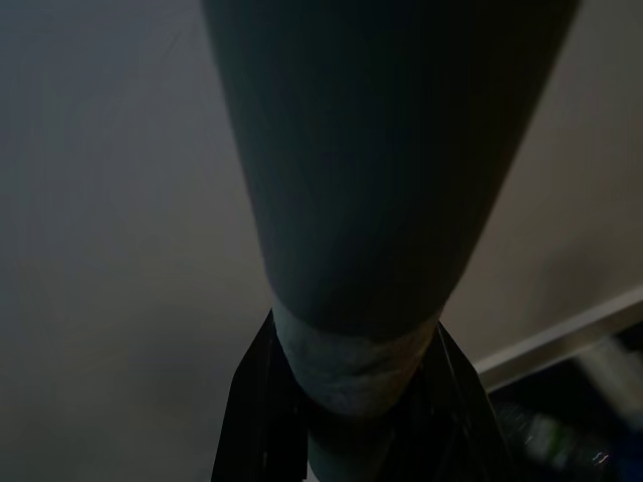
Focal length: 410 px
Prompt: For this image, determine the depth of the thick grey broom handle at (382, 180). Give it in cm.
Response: ~5.6 cm

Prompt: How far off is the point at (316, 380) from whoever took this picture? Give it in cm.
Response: ~6.6 cm

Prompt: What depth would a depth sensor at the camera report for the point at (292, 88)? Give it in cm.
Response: ~5.6 cm

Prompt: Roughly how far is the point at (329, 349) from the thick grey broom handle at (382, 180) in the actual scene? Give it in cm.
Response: ~2.7 cm

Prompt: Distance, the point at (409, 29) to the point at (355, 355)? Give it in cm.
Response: ~4.5 cm

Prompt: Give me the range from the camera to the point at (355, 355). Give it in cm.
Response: ~6.2 cm

